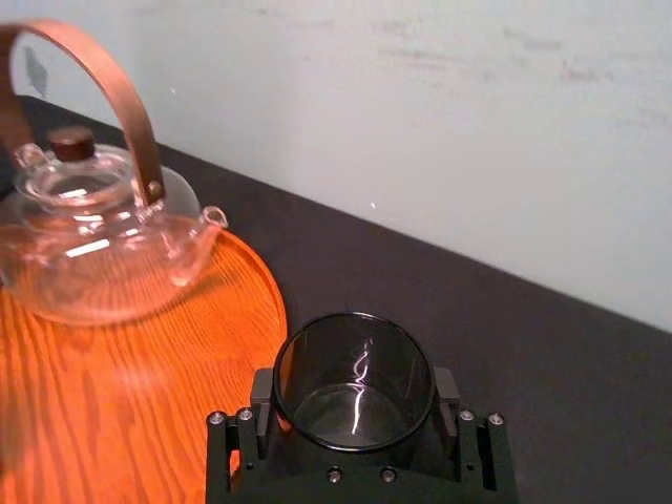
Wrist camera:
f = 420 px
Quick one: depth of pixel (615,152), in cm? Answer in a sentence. Pixel (615,152) lies at roughly 29.7 cm from the camera.
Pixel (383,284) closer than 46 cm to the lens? yes
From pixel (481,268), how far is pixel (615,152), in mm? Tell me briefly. Straight-line distance, pixel (481,268) to pixel (615,152): 140 mm.
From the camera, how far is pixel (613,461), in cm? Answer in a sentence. The distance between the lens and pixel (613,461) is 24.1 cm.
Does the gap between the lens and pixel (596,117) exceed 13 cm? yes
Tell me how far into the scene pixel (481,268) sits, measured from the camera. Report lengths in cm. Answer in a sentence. The range from the camera to pixel (481,268) is 38.5 cm.
